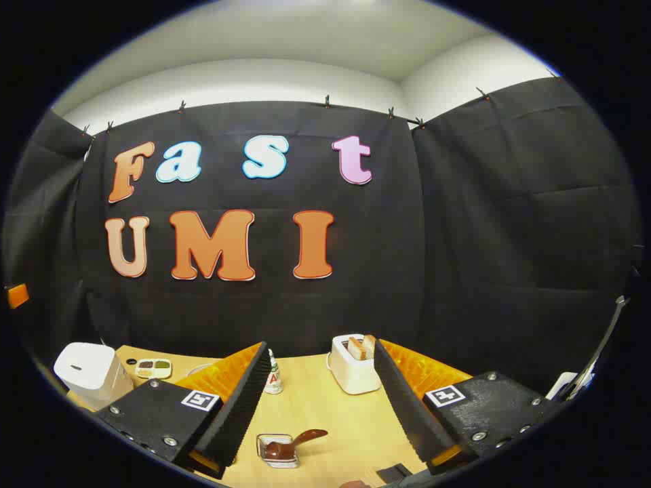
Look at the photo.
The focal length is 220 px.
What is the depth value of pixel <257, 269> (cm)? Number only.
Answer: 84.8
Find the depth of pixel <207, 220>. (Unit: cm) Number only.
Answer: 78.9
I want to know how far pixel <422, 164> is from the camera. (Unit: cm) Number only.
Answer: 99.6
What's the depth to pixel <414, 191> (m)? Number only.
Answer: 1.012
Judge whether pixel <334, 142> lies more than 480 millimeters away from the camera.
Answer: yes
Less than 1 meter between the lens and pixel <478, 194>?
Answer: yes
